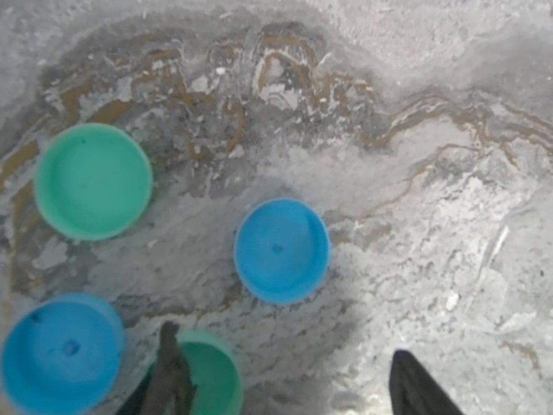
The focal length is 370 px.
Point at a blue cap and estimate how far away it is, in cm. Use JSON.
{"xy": [64, 346], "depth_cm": 8.9}
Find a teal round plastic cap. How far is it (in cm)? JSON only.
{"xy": [93, 181], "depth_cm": 9.4}
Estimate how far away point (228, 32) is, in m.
0.106
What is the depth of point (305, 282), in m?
0.102
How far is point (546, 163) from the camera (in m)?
0.127
